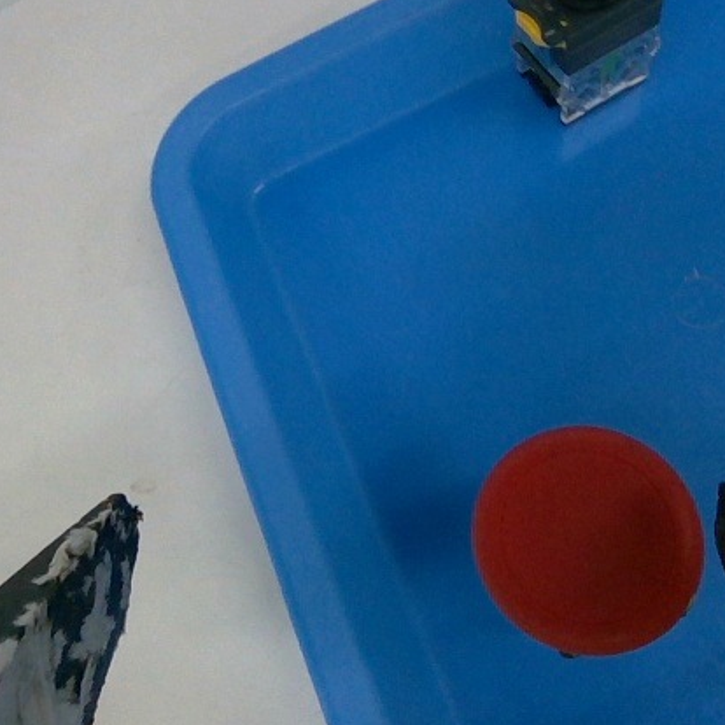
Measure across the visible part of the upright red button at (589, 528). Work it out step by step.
Actual size ≈ 3.7 cm
Opposite edges: (589, 426), (589, 655)
Apparent size = 655 - 426 = 229 px
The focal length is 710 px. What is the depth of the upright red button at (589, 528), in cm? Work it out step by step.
Distance from the camera = focal length * actual size / apparent size = 710 * 3.7 / 229 = 11.5 cm
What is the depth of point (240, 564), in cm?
20.4
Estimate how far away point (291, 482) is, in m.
0.177
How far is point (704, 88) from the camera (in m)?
0.222
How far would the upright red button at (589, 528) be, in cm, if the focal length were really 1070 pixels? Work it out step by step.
Distance from the camera = focal length * actual size / apparent size = 1070 * 3.7 / 229 = 17.3 cm
